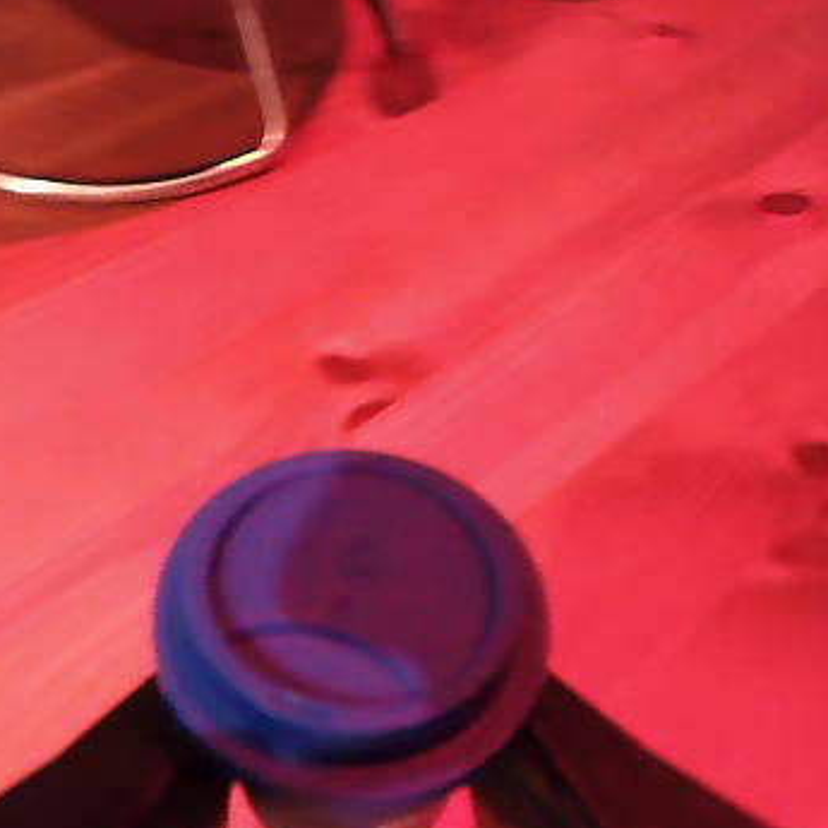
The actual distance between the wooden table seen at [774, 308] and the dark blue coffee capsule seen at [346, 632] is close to 10.7 inches.
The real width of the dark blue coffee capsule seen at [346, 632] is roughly 1.3 inches.
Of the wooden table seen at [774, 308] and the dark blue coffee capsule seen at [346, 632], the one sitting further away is the wooden table.
